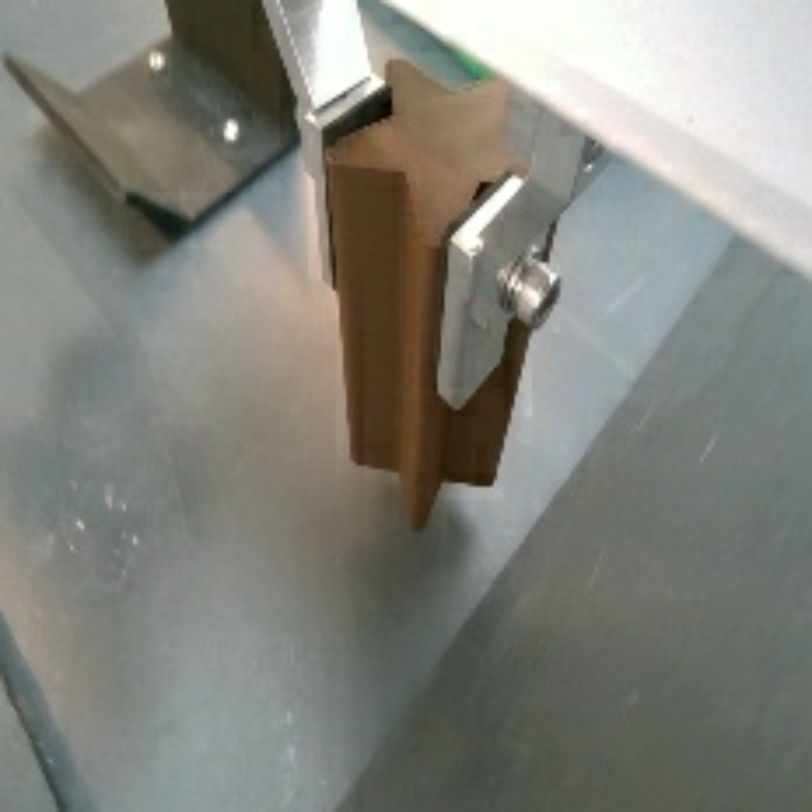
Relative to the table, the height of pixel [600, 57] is 165mm.
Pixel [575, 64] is 163mm above the table.
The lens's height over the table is 203mm.
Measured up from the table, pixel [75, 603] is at 0mm.
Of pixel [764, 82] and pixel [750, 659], pixel [750, 659] is lower.
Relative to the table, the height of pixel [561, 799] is 57mm.
